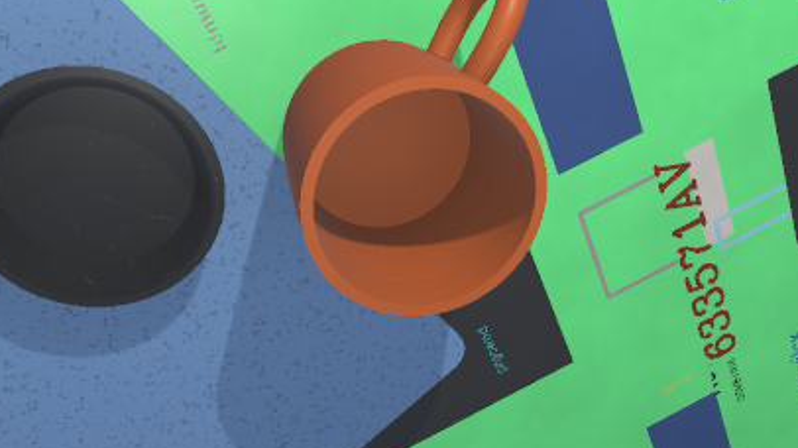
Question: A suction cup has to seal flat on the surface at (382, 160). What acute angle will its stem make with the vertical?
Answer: about 0 deg

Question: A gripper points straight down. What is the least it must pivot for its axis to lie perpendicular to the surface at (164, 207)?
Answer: about 0 deg

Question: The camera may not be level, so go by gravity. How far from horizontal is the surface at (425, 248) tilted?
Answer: about 88 deg

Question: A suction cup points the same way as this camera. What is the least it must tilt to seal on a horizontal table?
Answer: about 26 deg

